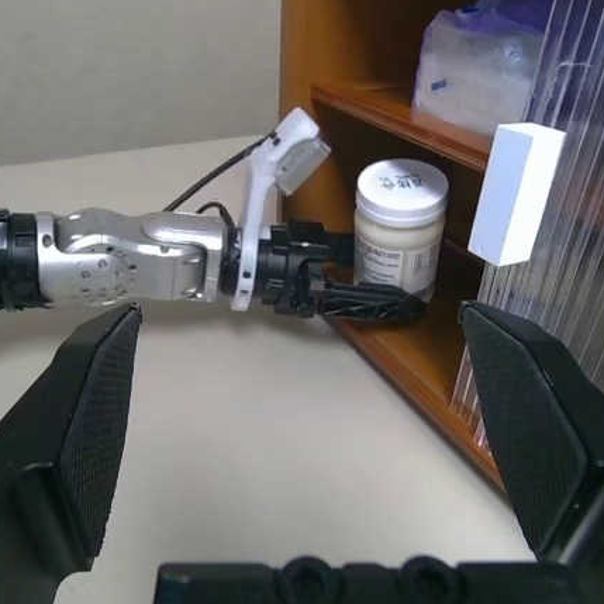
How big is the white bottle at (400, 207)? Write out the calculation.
Actual span ≈ 8.2 cm
Endpoints: (391, 283), (406, 159)
Apparent span = √((406 − 391)² + (283 − 159)²) = 125 px
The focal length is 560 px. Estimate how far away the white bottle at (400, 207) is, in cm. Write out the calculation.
Distance = focal length × actual span ÷ apparent span = 560 × 8.2 ÷ 125 = 36.7 cm
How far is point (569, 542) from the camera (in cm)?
7.2
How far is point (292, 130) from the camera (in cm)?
32.1
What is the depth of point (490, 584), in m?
0.06
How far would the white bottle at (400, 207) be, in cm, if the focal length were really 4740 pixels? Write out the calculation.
Distance = focal length × actual span ÷ apparent span = 4740 × 8.2 ÷ 125 = 310.9 cm
